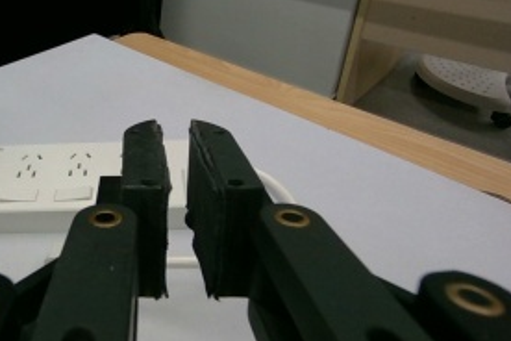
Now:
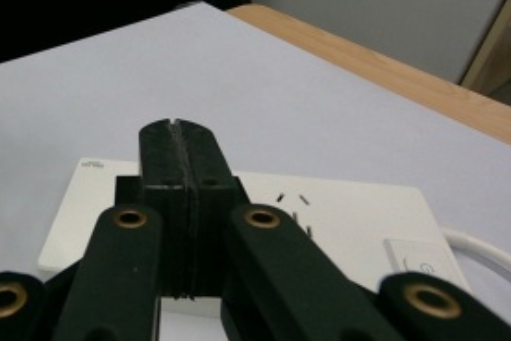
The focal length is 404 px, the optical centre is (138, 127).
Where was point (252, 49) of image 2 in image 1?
[127, 65]
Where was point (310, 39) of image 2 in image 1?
[176, 56]
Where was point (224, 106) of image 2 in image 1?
[100, 106]
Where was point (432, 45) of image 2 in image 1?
[311, 58]
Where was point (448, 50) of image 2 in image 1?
[324, 61]
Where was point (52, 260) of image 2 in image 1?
out of view
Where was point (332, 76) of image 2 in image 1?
[182, 80]
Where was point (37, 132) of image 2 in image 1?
out of view
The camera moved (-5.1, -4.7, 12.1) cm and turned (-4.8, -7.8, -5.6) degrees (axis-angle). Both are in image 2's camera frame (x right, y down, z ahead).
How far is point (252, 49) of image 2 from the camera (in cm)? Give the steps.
Match in image 1: (127, 65)
Lens distortion: small
Without the rotation = (127, 65) rotated by (4.8, 7.8, 5.6) degrees = (190, 31)
Parallax in x = 190 - 252 = -62 px
Pixels from centre = 190 - 138 = 52 px
Depth = (focal length · move right - pixels from centre · move ahead) / parallax = (404 · (-5.1) - 52 · 12.1) / (-62) = (-2060.4 - 629.2) / (-62) = -2689.6 / (-62) = 43.4 cm
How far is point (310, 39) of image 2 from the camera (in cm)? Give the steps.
Match in image 1: (176, 56)
Lens distortion: small
Without the rotation = (176, 56) rotated by (4.8, 7.8, 5.6) degrees = (243, 25)
Parallax in x = 243 - 310 = -67 px
Pixels from centre = 243 - 138 = 105 px
Depth = (focal length · move right - pixels from centre · move ahead) / parallax = (404 · (-5.1) - 105 · 12.1) / (-67) = (-2060.4 - 1270.5) / (-67) = -3330.9 / (-67) = 49.7 cm
